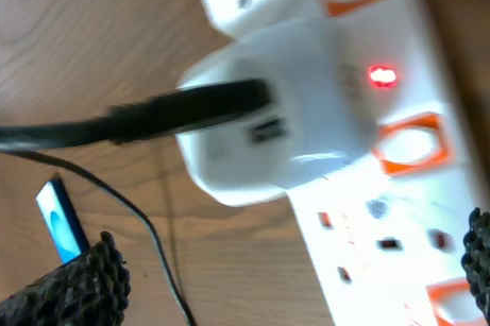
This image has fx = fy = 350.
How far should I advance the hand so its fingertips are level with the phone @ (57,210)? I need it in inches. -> Around 8.6 in
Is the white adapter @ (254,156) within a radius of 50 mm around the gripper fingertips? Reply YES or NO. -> YES
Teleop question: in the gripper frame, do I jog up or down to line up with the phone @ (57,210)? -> Down
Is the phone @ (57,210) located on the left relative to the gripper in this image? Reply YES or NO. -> YES
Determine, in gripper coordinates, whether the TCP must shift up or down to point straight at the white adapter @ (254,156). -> Up
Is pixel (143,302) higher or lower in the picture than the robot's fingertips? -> Lower
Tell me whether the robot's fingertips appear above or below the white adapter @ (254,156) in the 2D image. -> Below
